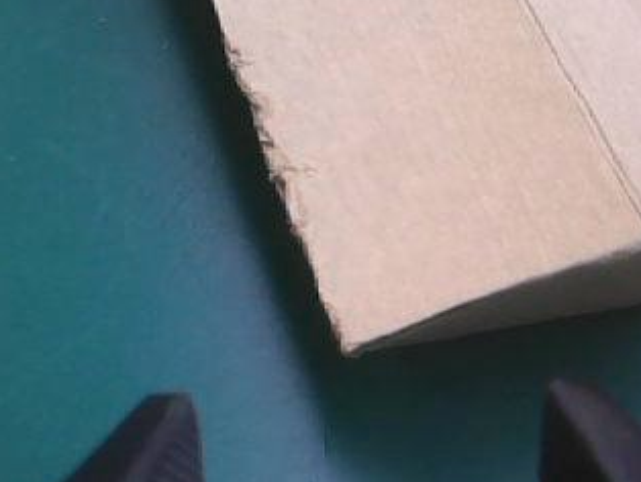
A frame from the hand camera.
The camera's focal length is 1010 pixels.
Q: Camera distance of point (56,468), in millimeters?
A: around 213 millimeters
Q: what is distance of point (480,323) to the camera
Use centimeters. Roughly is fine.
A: around 22 centimeters
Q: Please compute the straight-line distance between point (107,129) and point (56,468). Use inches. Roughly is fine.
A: around 3 inches
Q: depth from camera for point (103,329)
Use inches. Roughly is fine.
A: around 9 inches
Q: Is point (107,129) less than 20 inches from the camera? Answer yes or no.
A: yes
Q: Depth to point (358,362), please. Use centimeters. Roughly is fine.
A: around 22 centimeters
